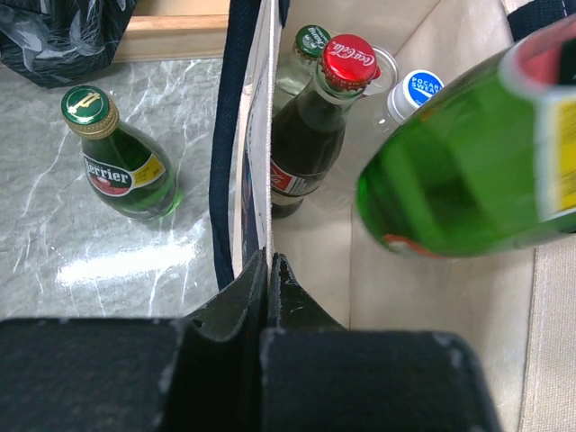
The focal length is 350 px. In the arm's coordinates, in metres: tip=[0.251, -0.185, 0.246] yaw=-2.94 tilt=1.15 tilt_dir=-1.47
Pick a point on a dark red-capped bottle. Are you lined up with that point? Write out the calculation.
Dark red-capped bottle: pixel (309, 126)
Where the gripper would land if lowered straight down: (233, 288)
Error right in the picture ≈ 0.026 m
Error up in the picture ≈ 0.084 m
Picture right, in the arm's axes = (cos(yaw), sin(yaw)) = (cos(-2.94), sin(-2.94)) = (-0.980, -0.200)
Picture up, in the arm's axes = (-sin(yaw), cos(yaw)) = (0.200, -0.980)
Move = error right · picture right + error up · picture up = 0.026 · (-0.980, -0.200) + 0.084 · (0.200, -0.980) = (-0.009, -0.088) m
New position = tip + move = (0.251, -0.185) + (-0.009, -0.088) = (0.242, -0.273) m
Distance to move = √((-0.009)² + (-0.088)²) = 0.088 m
Lined up (within 0.02 m)? 0.088 ≥ 0.02, so no
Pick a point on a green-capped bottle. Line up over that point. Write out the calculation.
Green-capped bottle: pixel (130, 175)
Where the gripper would land if lowered straight down: (233, 288)
Error right in the picture ≈ -0.086 m
Error up in the picture ≈ 0.073 m
Picture right, in the arm's axes = (cos(yaw), sin(yaw)) = (cos(-2.94), sin(-2.94)) = (-0.980, -0.200)
Picture up, in the arm's axes = (-sin(yaw), cos(yaw)) = (0.200, -0.980)
Move = error right · picture right + error up · picture up = -0.086 · (-0.980, -0.200) + 0.073 · (0.200, -0.980) = (0.099, -0.054) m
New position = tip + move = (0.251, -0.185) + (0.099, -0.054) = (0.350, -0.239) m
Distance to move = √(0.099² + (-0.054)²) = 0.113 m
Already lined up (within 0.02 m)? 0.113 ≥ 0.02, so no
